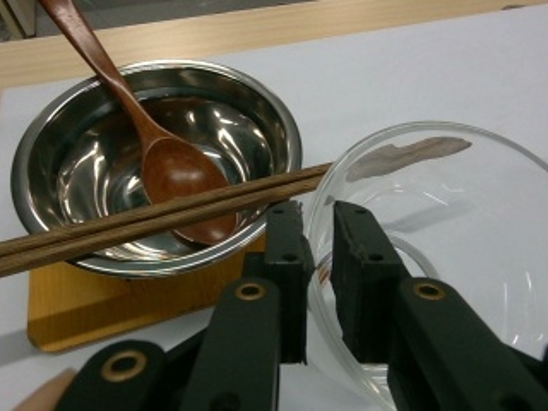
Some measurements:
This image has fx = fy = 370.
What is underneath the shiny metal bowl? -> A yellowish-brown wooden board.
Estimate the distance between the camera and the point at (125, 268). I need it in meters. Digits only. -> 0.146
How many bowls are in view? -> There are two bowls.
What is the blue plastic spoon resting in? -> The spoon is brown wood, not blue plastic; it's in a metal bowl.
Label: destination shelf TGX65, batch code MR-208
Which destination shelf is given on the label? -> The destination shelf is TGX65.
